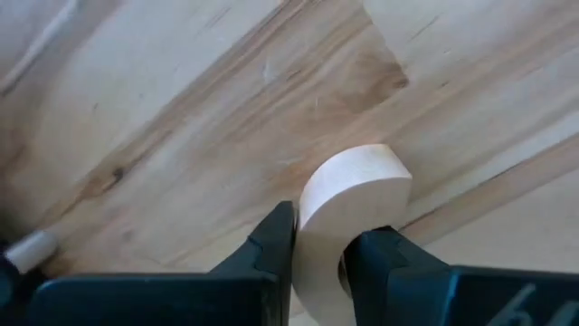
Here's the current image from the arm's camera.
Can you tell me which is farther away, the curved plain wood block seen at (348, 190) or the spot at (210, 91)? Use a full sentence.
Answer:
For the curved plain wood block seen at (348, 190) versus the spot at (210, 91), the deeper object is the spot at (210, 91).
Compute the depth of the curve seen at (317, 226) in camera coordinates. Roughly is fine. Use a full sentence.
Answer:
The curve seen at (317, 226) has a depth from the camera of 8 centimeters.
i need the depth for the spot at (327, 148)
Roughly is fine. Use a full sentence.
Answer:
The depth of the spot at (327, 148) is 11 centimeters.
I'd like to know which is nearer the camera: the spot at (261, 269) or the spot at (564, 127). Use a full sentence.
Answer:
When the spot at (261, 269) and the spot at (564, 127) are compared by distance to the camera, the closer is the spot at (261, 269).
